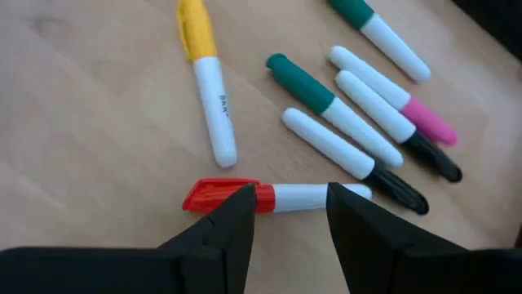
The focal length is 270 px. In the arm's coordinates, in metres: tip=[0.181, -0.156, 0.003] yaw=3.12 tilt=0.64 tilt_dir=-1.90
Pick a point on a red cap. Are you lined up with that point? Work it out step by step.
Red cap: pixel (264, 198)
Where the gripper would land if it went straight down: (278, 195)
Error right in the picture ≈ -0.007 m
Error up in the picture ≈ -0.001 m
Picture right, in the arm's axes = (cos(yaw), sin(yaw)) = (cos(3.12), sin(3.12)) = (-1.000, 0.022)
Picture up, in the arm's axes = (-sin(yaw), cos(yaw)) = (-0.022, -1.000)
Move = error right × picture right + error up × picture up = -0.007 × (-1.000, 0.022) + (-0.001) × (-0.022, -1.000) = (0.007, 0.001) m
Target = tip + move = (0.181, -0.156) + (0.007, 0.001) = (0.188, -0.155) m
Length of the move = √(0.007² + 0.001²) = 0.007 m
Lined up (within 0.02 m)? 0.007 < 0.02, so yes
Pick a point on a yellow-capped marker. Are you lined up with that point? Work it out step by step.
Yellow-capped marker: pixel (207, 97)
Where the gripper would land if it went straight down: (278, 195)
Error right in the picture ≈ -0.035 m
Error up in the picture ≈ 0.046 m
Picture right, in the arm's axes = (cos(yaw), sin(yaw)) = (cos(3.12), sin(3.12)) = (-1.000, 0.022)
Picture up, in the arm's axes = (-sin(yaw), cos(yaw)) = (-0.022, -1.000)
Move = error right × picture right + error up × picture up = -0.035 × (-1.000, 0.022) + 0.046 × (-0.022, -1.000) = (0.034, -0.047) m
Target = tip + move = (0.181, -0.156) + (0.034, -0.047) = (0.215, -0.203) m
Length of the move = √(0.034² + (-0.047)²) = 0.058 m
Lined up (within 0.02 m)? 0.058 ≥ 0.02, so no
